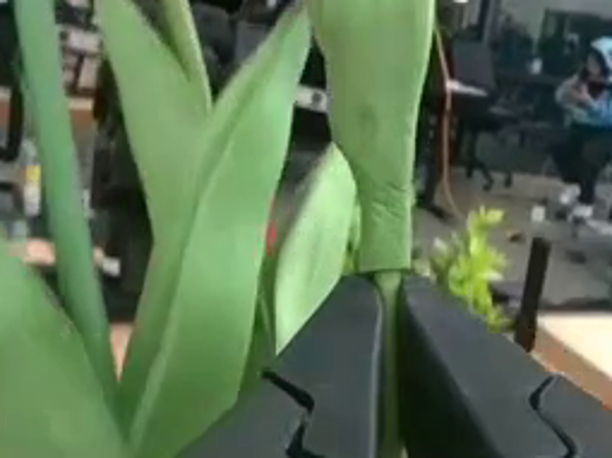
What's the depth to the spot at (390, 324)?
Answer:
~0.10 meters
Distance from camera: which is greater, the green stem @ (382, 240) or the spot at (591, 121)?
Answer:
the spot at (591, 121)
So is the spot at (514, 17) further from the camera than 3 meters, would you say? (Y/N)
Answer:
Y
